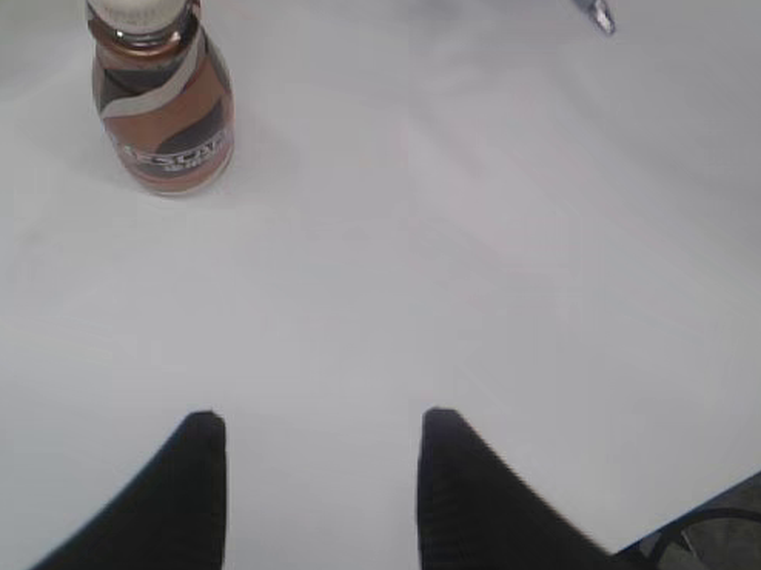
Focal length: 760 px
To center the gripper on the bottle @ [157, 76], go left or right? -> left
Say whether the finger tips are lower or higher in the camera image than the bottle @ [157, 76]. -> lower
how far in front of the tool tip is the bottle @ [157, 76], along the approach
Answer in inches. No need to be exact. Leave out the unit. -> 7
